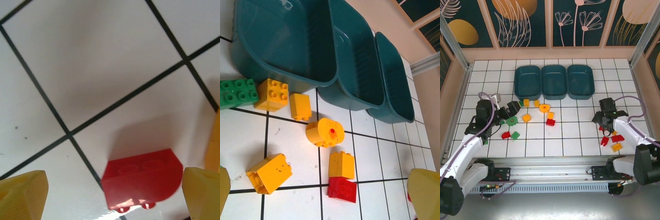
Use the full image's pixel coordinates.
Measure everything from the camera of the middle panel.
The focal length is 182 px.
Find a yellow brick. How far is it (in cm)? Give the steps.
Position in the image: (269, 172)
Opposite edges: (253, 186), (287, 163)
Size in the image = sqrt((287 - 253)^2 + (186 - 163)^2) = 41 px
Actual size ≈ 5.0 cm
Depth = focal length * actual size / size in the image = 182 * 5.0 / 41 = 22.2 cm
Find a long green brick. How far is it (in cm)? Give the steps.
Position in the image: (227, 94)
Opposite edges: (226, 80), (230, 107)
Size in the image = sqrt((230 - 226)^2 + (107 - 80)^2) = 27 px
Actual size ≈ 3.3 cm
Depth = focal length * actual size / size in the image = 182 * 3.3 / 27 = 22.2 cm
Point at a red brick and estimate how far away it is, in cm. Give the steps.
Position in the image: (343, 189)
Opposite edges: (340, 198), (345, 178)
Size in the image = sqrt((345 - 340)^2 + (198 - 178)^2) = 21 px
Actual size ≈ 3.3 cm
Depth = focal length * actual size / size in the image = 182 * 3.3 / 21 = 28.6 cm
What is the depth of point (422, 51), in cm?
76.9
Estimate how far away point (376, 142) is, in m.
0.45
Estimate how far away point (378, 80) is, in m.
0.42
